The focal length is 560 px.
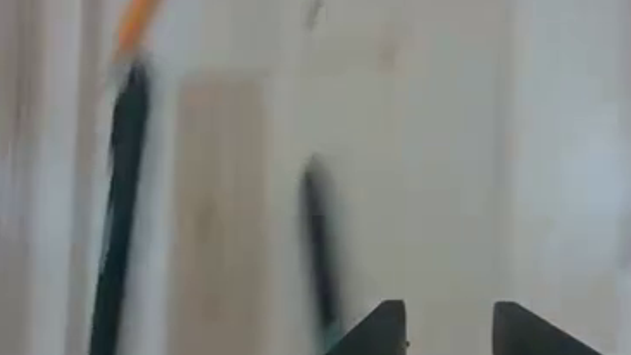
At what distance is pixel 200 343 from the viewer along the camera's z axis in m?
0.228

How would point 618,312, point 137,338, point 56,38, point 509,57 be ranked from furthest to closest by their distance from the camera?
point 56,38
point 137,338
point 509,57
point 618,312

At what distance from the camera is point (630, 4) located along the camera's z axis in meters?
0.204

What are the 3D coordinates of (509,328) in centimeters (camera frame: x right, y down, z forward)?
(3.2, 2.5, 8.7)

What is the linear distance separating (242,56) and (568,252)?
0.151m

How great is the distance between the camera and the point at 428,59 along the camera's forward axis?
0.220 meters

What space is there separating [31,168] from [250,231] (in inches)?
3.90

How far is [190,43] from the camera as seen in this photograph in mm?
244

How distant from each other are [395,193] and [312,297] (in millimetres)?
52

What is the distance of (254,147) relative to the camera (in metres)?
0.233

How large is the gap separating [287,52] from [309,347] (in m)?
0.118

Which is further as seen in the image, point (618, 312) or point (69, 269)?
point (69, 269)

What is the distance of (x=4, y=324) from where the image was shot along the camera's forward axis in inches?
9.79

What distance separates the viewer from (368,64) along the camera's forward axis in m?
0.226

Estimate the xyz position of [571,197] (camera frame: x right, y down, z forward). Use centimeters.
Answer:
(9.6, 0.7, 20.1)

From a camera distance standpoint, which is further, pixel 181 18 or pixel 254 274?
pixel 181 18

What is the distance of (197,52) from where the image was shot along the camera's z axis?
0.798 ft

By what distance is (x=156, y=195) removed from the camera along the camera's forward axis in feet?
0.787

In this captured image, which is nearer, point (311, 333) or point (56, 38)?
point (311, 333)

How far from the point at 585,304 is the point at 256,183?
13.6 cm

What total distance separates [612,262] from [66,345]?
221mm

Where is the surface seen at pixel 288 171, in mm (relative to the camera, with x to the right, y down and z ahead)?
(-10, -2, 228)

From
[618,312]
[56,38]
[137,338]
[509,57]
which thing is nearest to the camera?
[618,312]
